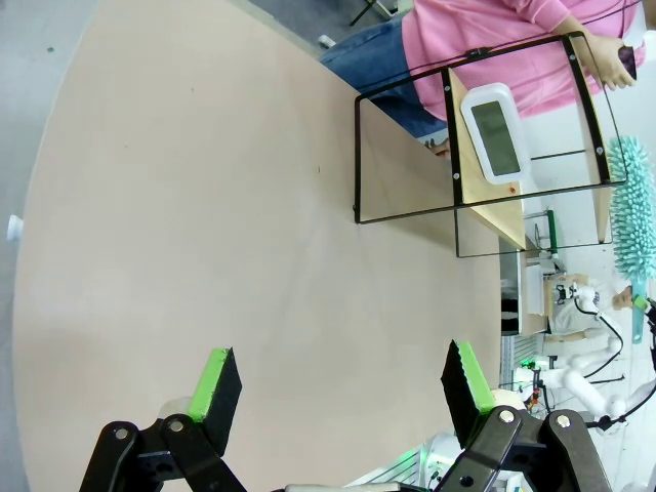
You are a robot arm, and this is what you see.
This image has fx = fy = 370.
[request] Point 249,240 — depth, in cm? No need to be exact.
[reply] 36 centimeters
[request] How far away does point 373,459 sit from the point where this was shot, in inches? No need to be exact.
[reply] 19 inches
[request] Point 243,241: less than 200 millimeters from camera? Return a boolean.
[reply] False
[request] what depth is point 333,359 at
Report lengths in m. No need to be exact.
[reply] 0.44 meters
